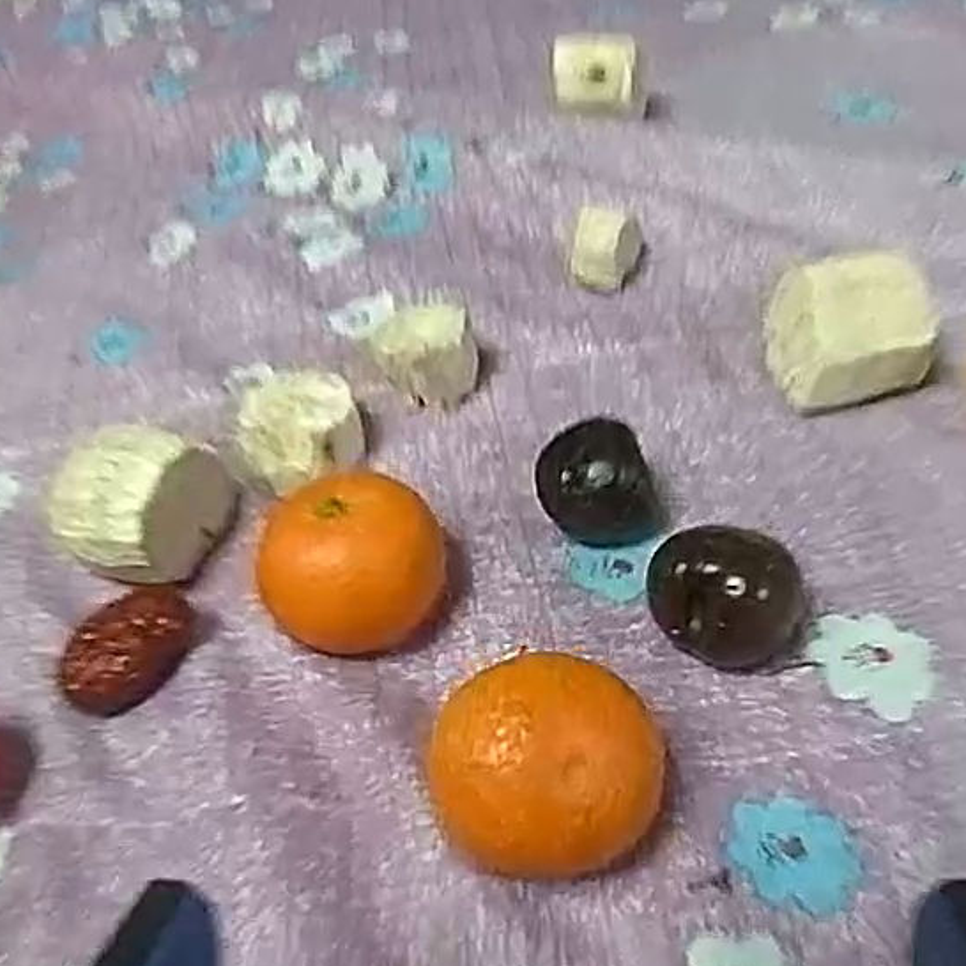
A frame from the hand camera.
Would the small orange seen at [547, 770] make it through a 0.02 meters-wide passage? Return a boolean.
false

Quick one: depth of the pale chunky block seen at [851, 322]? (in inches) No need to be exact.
8 inches

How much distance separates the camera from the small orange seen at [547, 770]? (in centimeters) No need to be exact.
15 centimeters

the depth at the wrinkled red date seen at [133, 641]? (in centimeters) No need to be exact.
19 centimeters

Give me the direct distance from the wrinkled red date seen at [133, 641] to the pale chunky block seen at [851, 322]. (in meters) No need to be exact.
0.16 meters

